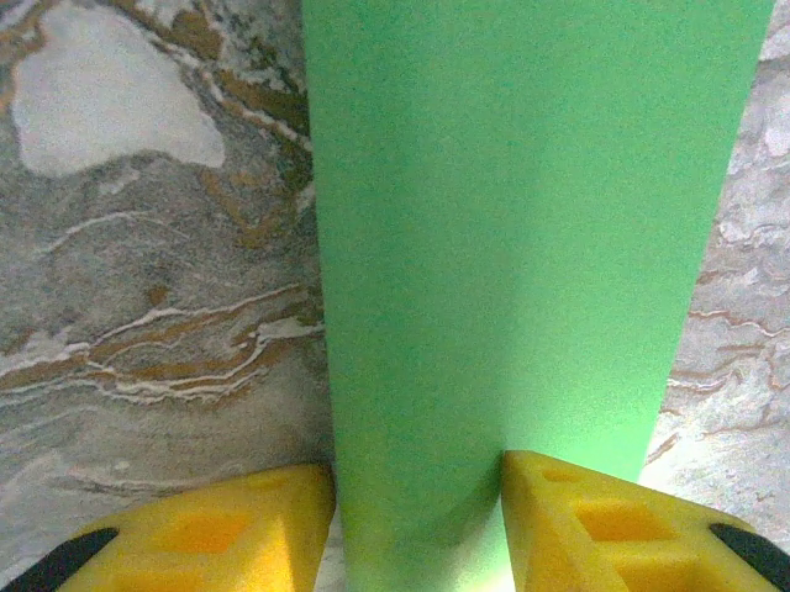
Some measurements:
If the end effector wanted to touch the green paper at <522, 157>, how should it shift along each of its own axes? Give it in centimeters. No need to be exact. Number only. Use signs: + is right and up and forward. Answer: [2, 6, 1]
